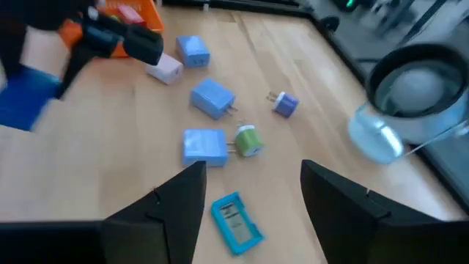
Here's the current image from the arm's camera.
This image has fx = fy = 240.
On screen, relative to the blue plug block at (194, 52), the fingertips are lower.
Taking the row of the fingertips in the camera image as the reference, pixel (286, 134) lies above it.
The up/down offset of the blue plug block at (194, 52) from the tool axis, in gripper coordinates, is 3.7 centimetres up.
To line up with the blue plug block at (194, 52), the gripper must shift left.
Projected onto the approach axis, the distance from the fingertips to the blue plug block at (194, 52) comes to 34.0 centimetres.
